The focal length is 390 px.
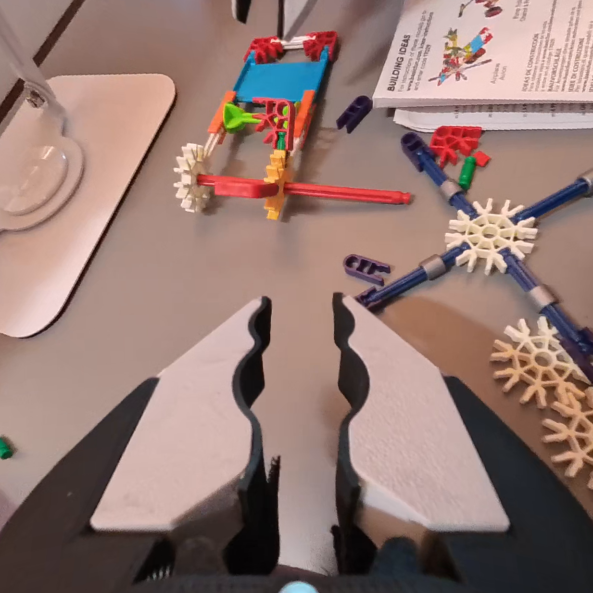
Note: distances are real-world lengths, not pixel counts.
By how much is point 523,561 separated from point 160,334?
0.204 metres

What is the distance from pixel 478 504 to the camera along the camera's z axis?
6.1 centimetres

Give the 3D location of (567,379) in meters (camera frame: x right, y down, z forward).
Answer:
(0.110, 0.035, 0.152)

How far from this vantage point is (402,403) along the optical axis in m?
0.084

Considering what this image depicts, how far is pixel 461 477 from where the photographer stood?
0.066 m

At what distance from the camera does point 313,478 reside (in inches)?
6.42

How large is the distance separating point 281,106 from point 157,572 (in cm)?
21.8

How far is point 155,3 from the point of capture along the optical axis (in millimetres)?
387

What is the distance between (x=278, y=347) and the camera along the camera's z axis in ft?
0.647

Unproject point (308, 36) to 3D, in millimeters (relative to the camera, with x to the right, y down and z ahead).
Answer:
(8, -174, 287)

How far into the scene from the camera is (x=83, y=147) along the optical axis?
0.317m

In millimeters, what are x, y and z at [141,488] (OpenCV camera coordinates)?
(-27, 34, 65)

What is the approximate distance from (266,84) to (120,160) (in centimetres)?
11.7

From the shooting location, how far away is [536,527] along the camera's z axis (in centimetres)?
5.8

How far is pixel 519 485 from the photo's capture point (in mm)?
65
